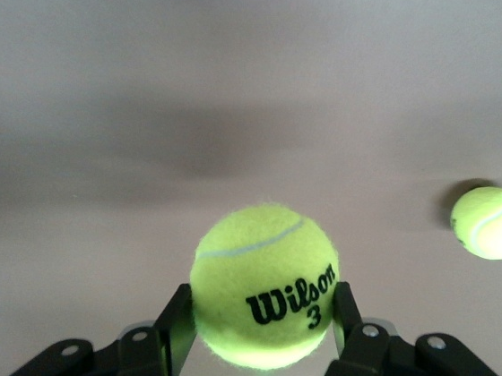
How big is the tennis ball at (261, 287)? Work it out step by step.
Real size ≈ 6.4 cm
Edge pixels: (248, 366), (276, 204)
Size in the image = sqrt((276 - 248)^2 + (366 - 204)^2) = 164 px
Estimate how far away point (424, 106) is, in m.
0.30
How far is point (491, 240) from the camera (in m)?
0.30
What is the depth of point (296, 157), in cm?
32.7
